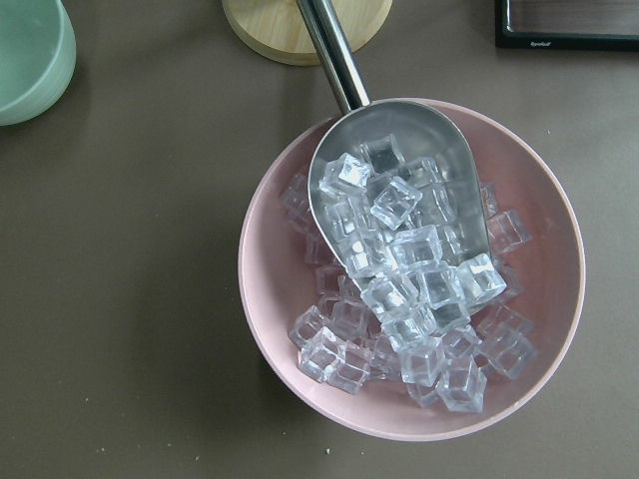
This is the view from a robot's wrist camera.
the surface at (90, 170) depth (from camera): 0.39 m.
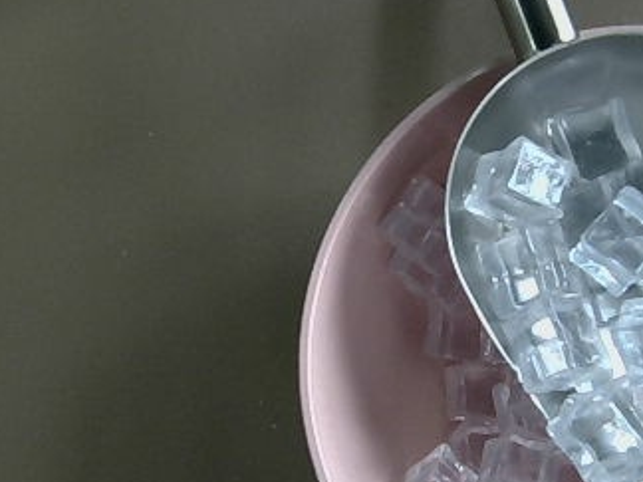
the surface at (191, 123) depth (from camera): 0.39 m.
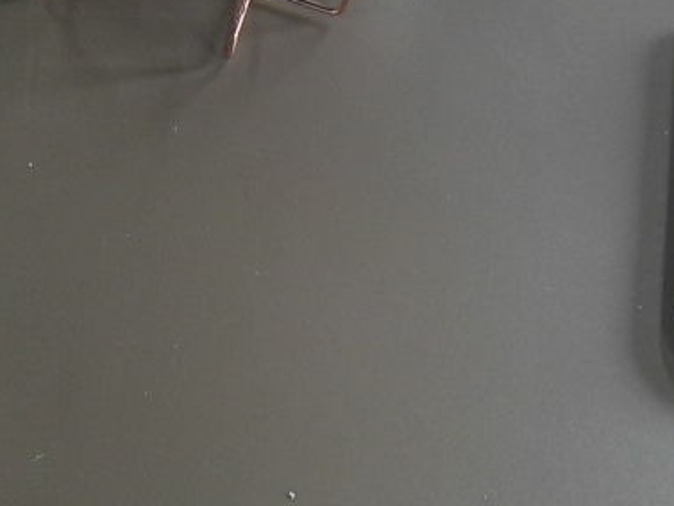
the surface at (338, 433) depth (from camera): 0.34 m.
